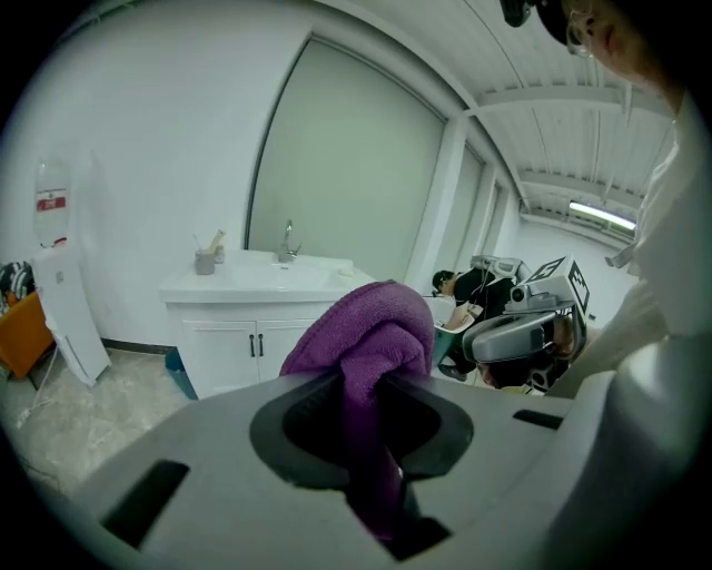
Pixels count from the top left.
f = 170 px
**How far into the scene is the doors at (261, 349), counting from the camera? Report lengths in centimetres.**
63.3 cm or so.

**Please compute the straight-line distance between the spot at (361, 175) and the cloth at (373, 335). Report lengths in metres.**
Around 1.415 m.

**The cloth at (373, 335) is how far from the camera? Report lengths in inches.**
Maybe 2.9 in.

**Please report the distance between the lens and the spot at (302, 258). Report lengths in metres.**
Estimated at 1.058 m.

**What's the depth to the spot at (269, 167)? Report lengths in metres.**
The spot at (269, 167) sits about 0.883 m away.

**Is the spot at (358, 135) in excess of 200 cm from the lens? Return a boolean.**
False

